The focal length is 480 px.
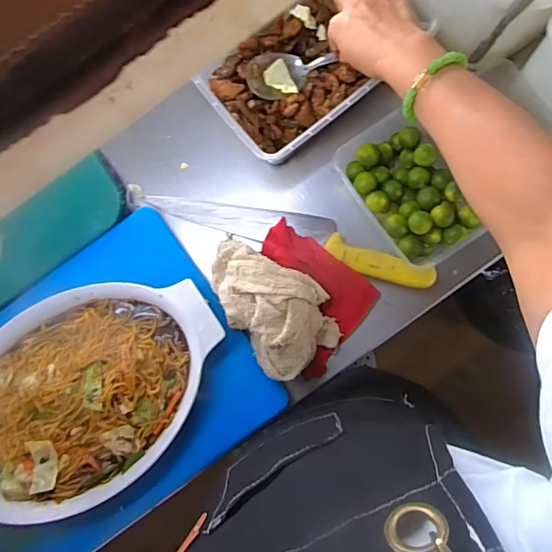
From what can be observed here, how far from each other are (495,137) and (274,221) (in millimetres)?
296

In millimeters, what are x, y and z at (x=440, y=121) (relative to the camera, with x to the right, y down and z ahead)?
(134, -126, 396)

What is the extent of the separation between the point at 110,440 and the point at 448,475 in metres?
0.41

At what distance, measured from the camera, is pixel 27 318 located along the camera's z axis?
22.15 inches

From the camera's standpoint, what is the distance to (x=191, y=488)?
0.59 m

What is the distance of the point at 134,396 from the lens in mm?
534

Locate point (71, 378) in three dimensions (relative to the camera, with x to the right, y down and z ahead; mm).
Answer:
(-225, 113, 534)

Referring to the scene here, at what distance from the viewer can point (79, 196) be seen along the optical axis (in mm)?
589

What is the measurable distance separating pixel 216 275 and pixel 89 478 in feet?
0.89

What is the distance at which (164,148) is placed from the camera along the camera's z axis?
0.61 metres

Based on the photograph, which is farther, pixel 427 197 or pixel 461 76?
pixel 427 197

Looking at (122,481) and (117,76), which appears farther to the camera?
(122,481)

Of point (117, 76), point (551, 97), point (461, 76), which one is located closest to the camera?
point (117, 76)

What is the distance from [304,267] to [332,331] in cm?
8.3

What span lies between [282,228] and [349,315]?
13.3 cm

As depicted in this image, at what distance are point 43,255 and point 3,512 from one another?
0.972 feet

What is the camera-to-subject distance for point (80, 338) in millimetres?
553

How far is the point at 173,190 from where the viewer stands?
2.060ft

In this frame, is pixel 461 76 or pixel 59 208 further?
pixel 59 208

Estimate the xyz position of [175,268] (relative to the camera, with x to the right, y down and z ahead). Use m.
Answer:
(-0.124, -0.009, 0.594)

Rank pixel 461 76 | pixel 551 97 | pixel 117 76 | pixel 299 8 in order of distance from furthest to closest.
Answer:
pixel 299 8
pixel 551 97
pixel 461 76
pixel 117 76

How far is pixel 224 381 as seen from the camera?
0.59 meters

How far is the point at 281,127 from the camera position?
1.888 feet
